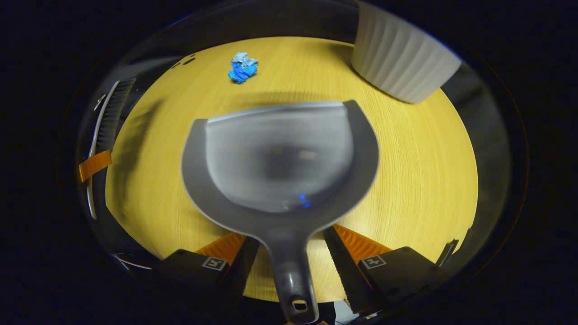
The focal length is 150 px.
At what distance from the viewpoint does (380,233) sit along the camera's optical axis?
0.127 meters

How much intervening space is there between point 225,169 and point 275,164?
58mm

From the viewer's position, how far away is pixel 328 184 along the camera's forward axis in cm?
14.4

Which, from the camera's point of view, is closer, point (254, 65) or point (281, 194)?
point (281, 194)

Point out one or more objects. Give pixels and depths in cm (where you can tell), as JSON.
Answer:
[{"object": "dustpan", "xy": [280, 153], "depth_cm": 15.7}, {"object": "broom", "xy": [110, 113]}, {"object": "trash", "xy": [243, 70], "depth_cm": 19.1}, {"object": "bin", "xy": [402, 63]}]

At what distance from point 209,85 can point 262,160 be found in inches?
8.61

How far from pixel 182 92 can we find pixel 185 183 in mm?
264

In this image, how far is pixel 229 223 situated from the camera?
99mm

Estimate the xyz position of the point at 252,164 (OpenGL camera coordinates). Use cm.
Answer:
(-4.1, 0.1, -15.4)

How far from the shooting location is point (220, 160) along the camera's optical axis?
158 millimetres

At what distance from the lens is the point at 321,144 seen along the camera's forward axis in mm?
158

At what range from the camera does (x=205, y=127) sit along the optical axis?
0.547 feet

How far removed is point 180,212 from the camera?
141mm

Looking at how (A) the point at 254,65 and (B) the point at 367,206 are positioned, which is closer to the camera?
(B) the point at 367,206

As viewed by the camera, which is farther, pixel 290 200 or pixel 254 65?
pixel 254 65

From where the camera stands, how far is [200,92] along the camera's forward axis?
204 millimetres

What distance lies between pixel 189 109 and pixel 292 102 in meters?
0.181

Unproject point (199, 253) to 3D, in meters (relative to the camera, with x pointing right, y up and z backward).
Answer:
(-0.068, -0.075, -0.074)
